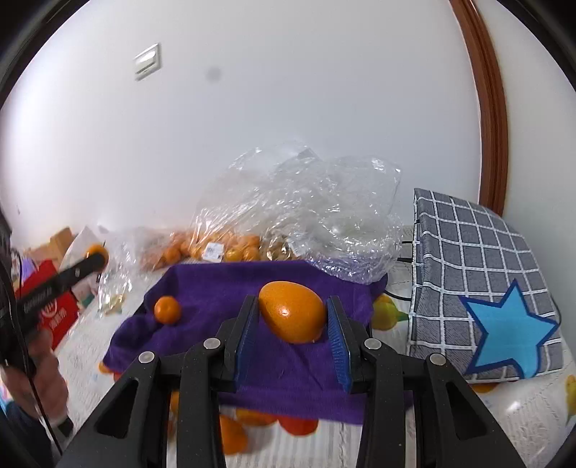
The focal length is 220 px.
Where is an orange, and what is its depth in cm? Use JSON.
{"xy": [292, 311], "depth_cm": 10.7}
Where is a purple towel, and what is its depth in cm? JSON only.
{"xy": [288, 379], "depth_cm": 19.9}
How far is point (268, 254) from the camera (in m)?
0.383
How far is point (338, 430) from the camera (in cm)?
14.4
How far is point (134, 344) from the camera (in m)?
0.236
